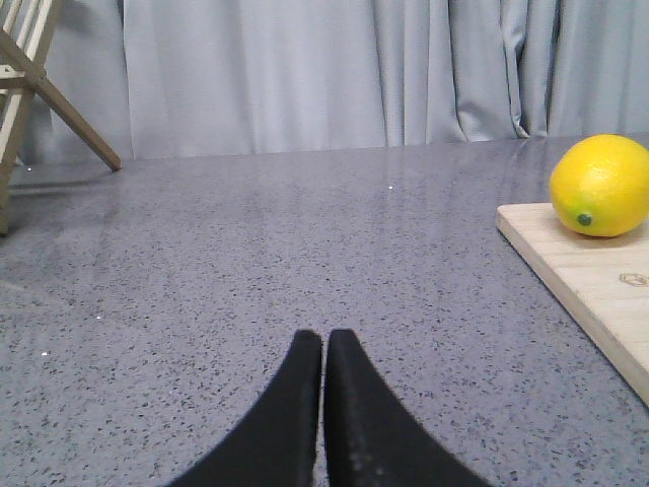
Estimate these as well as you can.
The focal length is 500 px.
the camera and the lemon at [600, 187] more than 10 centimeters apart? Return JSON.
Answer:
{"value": true}
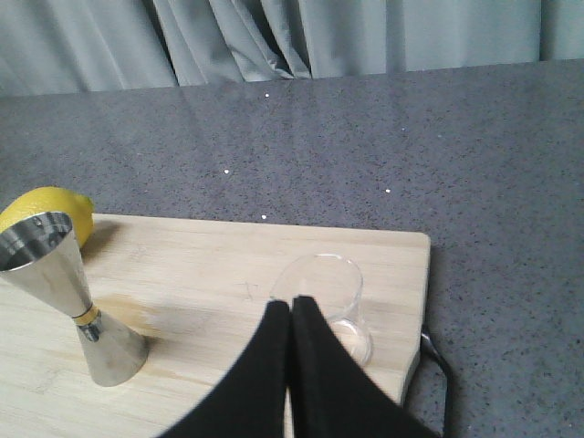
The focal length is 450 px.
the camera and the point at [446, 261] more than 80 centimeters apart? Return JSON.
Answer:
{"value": false}
